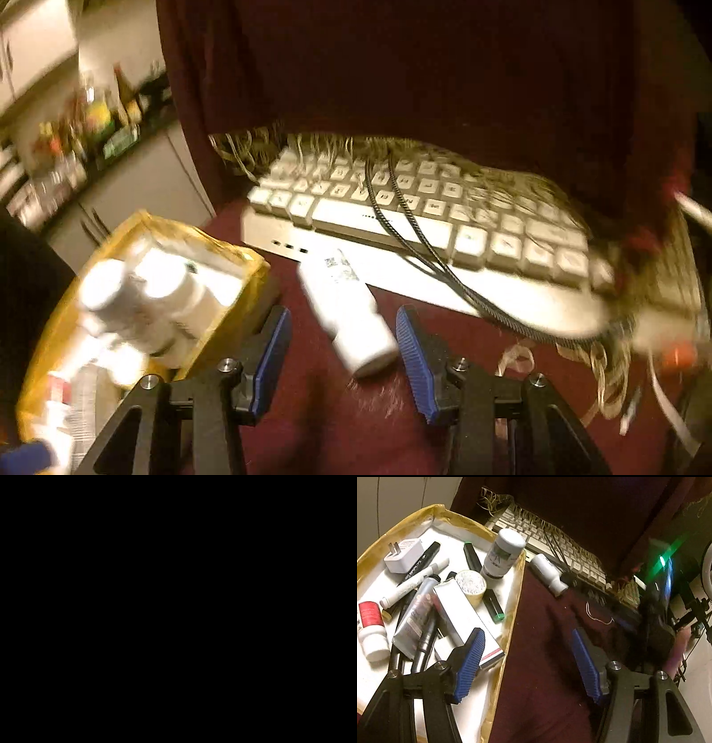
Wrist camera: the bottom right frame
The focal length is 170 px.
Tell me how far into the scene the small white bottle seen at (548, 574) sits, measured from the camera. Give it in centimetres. About 32.0 centimetres.
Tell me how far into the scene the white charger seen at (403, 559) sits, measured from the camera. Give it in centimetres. About 17.5 centimetres.
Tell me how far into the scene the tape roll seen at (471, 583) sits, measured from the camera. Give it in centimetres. About 20.6 centimetres.
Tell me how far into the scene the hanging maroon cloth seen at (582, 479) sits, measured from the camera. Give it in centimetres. About 31.3 centimetres.
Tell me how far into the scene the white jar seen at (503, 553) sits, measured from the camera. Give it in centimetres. About 20.5 centimetres.
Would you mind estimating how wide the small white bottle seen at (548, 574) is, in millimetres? About 37 millimetres across.
